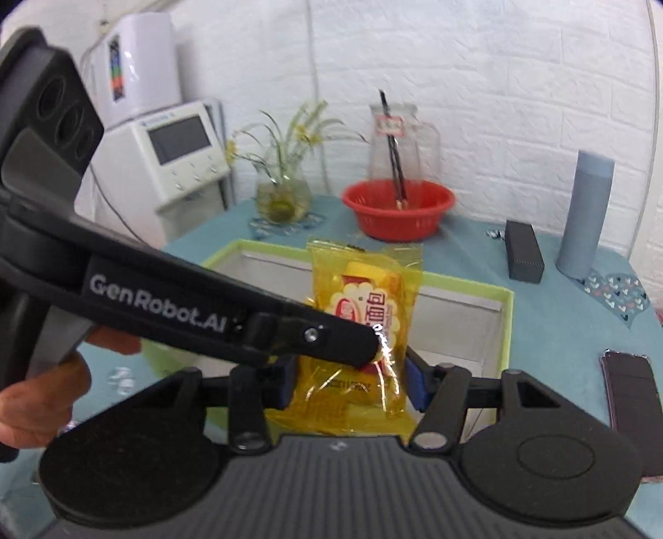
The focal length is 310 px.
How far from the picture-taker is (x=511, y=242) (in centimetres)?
40.8

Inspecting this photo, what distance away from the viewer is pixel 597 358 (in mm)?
240

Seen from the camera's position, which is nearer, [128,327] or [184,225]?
[128,327]

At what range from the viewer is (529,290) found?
356mm

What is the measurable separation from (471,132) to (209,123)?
62.6cm

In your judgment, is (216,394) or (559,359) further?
(559,359)

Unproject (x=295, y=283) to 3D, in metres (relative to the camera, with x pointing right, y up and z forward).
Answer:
(-0.048, -0.008, 0.318)

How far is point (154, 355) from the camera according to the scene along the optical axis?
0.689 feet

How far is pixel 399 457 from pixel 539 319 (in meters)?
0.340

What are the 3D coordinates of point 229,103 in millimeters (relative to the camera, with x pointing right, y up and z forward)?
(-285, 437, 659)

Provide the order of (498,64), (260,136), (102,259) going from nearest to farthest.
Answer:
(102,259)
(498,64)
(260,136)

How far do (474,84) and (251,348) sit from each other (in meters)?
0.543

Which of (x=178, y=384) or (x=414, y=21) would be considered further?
(x=414, y=21)

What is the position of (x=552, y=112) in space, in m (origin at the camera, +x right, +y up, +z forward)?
(0.353, 0.273, 0.373)

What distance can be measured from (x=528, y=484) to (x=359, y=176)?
632mm

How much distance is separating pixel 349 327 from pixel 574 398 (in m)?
0.261

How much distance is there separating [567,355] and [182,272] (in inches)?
13.62

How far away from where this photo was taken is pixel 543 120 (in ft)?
1.276

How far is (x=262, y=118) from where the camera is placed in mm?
643

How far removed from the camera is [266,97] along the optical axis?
609 millimetres

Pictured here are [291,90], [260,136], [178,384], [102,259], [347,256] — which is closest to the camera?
[102,259]

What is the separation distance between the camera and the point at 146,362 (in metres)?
0.294

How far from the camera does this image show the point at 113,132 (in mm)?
560
